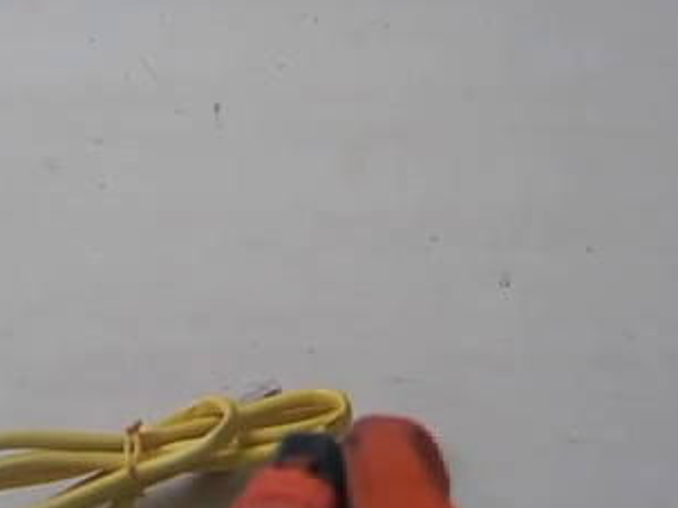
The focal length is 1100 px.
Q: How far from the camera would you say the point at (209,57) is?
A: approximately 57.0 centimetres
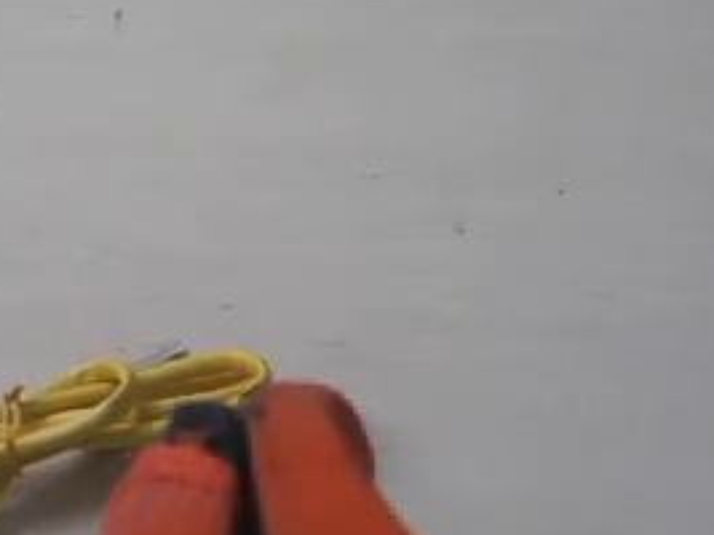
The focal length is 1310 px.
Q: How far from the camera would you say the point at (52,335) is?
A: approximately 37.8 centimetres
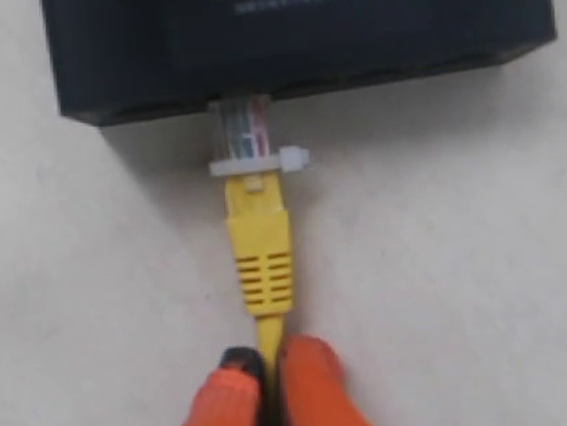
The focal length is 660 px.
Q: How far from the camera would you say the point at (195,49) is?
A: approximately 10.7 centimetres
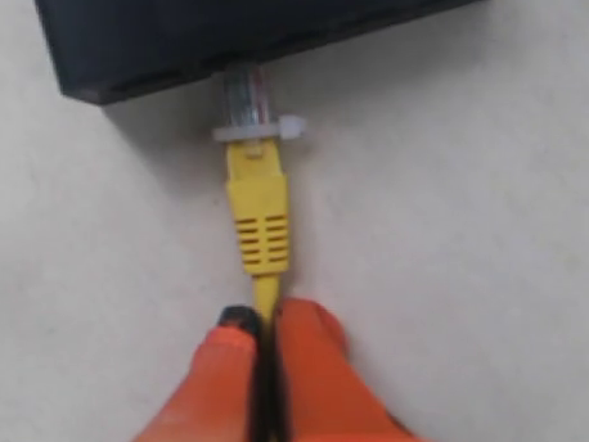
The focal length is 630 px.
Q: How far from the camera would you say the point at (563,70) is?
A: approximately 13.3 centimetres
